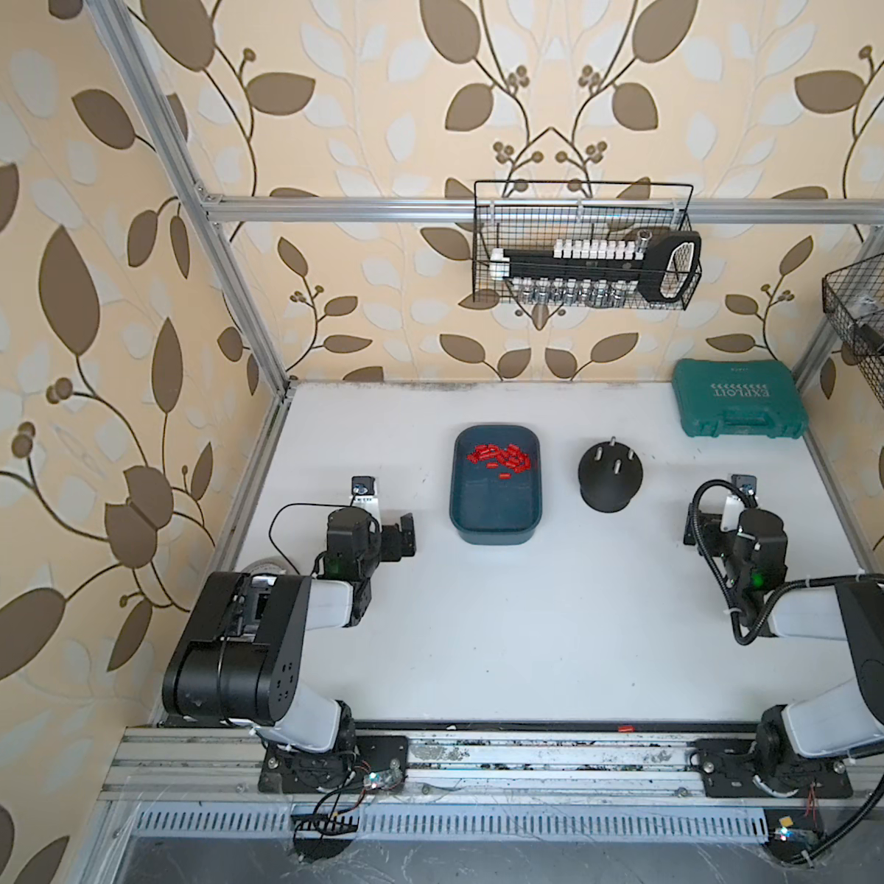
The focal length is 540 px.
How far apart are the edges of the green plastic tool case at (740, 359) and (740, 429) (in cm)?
16.4
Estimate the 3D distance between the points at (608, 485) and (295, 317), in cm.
72.4
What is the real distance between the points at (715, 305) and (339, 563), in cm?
87.0
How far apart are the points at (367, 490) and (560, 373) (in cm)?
59.1
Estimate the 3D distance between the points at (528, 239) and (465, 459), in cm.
42.6
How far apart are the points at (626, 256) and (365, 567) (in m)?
0.612
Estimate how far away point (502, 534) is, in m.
0.958
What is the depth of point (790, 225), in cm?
98.4
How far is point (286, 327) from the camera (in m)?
1.156
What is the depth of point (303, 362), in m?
1.234
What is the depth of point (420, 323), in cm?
114.0
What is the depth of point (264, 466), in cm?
110.7
